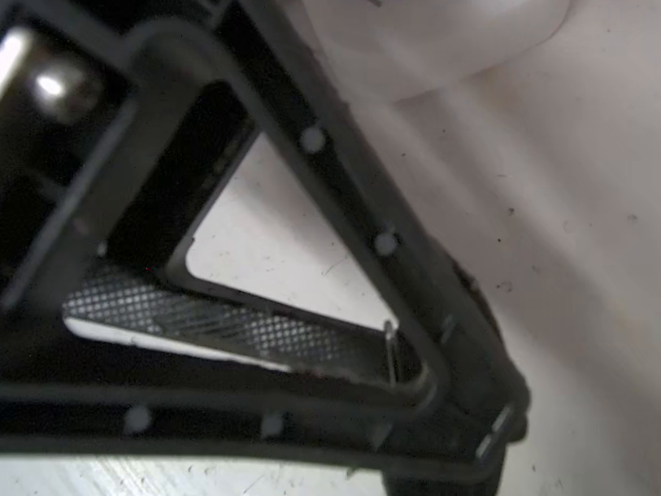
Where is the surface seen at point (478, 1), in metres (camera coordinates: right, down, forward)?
(0.049, -0.076, 0.171)

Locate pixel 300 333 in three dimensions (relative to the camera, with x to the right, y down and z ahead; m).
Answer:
(-0.005, 0.015, 0.111)

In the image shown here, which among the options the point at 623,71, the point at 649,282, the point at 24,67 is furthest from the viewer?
the point at 623,71

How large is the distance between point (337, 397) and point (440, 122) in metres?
0.141

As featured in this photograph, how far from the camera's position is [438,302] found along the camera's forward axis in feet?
0.237

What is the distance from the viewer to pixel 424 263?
2.74 inches

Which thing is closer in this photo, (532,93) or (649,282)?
(649,282)

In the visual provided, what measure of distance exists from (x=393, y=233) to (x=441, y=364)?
1.9 centimetres

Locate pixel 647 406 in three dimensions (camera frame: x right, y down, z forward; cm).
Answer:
(9.7, 4.5, 15.3)

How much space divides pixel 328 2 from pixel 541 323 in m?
0.121

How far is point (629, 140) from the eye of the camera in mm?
175

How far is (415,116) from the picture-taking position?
19.7 cm

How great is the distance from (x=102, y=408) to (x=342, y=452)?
0.029 m

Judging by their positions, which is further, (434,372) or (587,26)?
(587,26)

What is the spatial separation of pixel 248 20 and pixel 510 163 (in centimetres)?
14.4

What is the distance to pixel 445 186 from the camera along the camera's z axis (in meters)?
0.187

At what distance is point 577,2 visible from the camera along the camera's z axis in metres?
0.194

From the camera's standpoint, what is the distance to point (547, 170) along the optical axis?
180mm

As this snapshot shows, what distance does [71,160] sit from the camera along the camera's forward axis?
6.4cm

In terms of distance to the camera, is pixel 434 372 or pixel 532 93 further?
pixel 532 93

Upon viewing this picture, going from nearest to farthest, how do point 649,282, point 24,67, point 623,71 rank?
point 24,67 < point 649,282 < point 623,71

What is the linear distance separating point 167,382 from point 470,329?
0.038m

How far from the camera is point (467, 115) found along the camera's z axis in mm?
192
